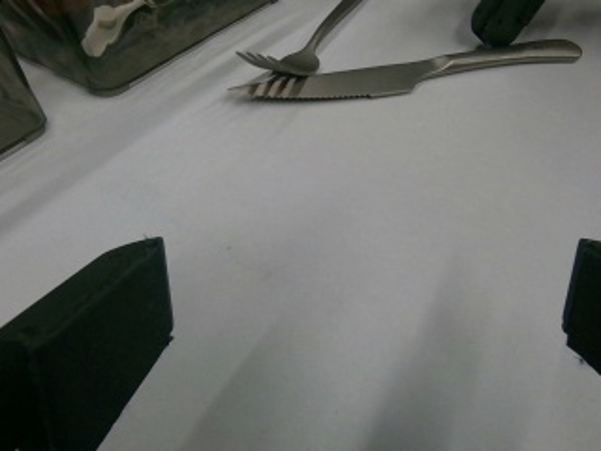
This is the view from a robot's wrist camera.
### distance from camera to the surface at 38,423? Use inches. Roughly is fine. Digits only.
2

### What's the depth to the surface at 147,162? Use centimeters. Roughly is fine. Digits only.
18

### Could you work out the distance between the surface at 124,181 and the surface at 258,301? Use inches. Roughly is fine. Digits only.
3

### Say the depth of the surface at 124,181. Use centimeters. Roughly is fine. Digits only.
17

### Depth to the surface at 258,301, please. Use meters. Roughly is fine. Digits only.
0.14

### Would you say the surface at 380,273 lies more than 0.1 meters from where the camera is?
yes

